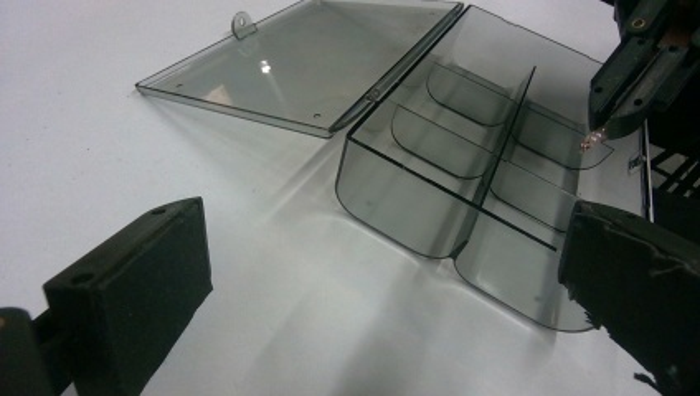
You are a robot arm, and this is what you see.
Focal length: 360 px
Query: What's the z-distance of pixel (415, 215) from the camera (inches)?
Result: 5.9
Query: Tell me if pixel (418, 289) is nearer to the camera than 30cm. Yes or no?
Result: yes
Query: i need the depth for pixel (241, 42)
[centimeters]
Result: 24.6
